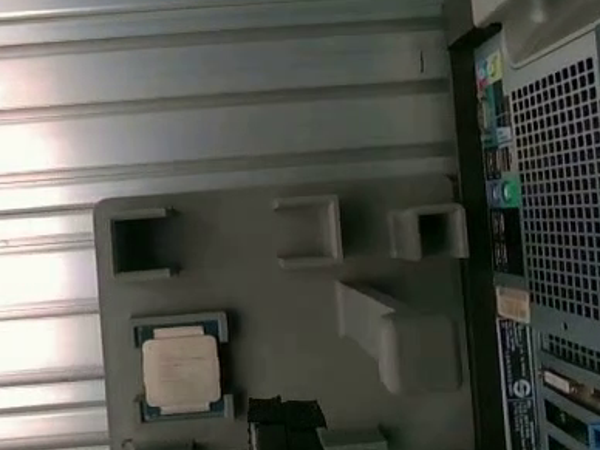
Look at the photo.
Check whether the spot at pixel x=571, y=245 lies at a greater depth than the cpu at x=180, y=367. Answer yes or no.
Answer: no
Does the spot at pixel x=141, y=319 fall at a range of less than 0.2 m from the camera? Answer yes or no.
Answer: no
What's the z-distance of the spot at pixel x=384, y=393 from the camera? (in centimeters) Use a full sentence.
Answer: In this image, the depth of the spot at pixel x=384, y=393 is roughly 37.6 cm.
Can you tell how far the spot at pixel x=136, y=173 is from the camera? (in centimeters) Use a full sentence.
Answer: The spot at pixel x=136, y=173 lies at roughly 36.3 cm from the camera.
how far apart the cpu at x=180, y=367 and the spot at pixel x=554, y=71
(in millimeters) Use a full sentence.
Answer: The vector from the cpu at x=180, y=367 to the spot at pixel x=554, y=71 has a length of 245 mm.
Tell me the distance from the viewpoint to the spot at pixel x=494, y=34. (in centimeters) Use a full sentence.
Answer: Along the camera's viewing axis, the spot at pixel x=494, y=34 is 33.8 cm out.
